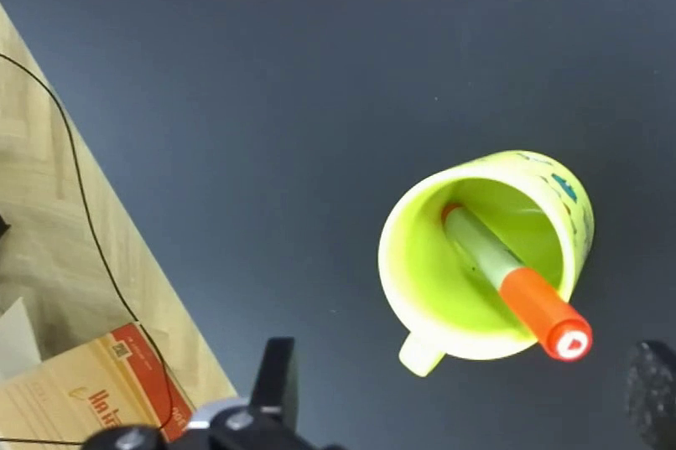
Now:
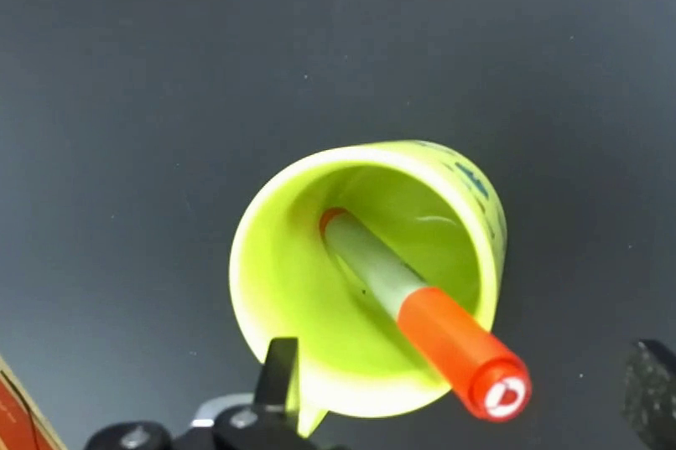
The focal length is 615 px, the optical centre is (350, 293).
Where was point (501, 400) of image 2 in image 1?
[570, 347]
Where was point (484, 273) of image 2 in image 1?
[566, 260]
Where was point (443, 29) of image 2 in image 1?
[549, 62]
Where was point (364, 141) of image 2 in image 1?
[482, 153]
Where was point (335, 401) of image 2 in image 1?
[452, 347]
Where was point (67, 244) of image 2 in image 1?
[240, 222]
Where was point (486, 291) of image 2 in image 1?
[567, 273]
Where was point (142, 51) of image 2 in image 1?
[307, 76]
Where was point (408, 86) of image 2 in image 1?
[517, 107]
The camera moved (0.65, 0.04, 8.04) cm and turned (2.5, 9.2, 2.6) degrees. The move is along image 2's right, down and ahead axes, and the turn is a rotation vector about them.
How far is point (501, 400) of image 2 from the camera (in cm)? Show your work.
Same point in image 1: (570, 347)
Lens distortion: small
Without the rotation = (570, 347) rotated by (-2.5, -9.2, -2.6) degrees = (467, 364)
Parallax in y = 364 - 400 = -36 px
Pixels from centre = 364 - 293 = 71 px
Depth = (focal length * move down - pixels from centre * move ahead) / parallax = (615 * 0.04 - 71 * 8.04) / (-36) = (24.6 - 570.84) / (-36) = -546.24 / (-36) = 15.2 cm
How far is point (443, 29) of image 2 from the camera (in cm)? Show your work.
Same point in image 1: (549, 62)
Lens distortion: small
Without the rotation = (549, 62) rotated by (-2.5, -9.2, -2.6) degrees = (433, 94)
Parallax in y = 94 - 29 = 65 px
Pixels from centre = 94 - 293 = -199 px
Depth = (focal length * move down - pixels from centre * move ahead) / parallax = (615 * 0.04 - (-199) * 8.04) / 65 = (24.6 - (-1599.96)) / 65 = 1624.56 / 65 = 25.0 cm
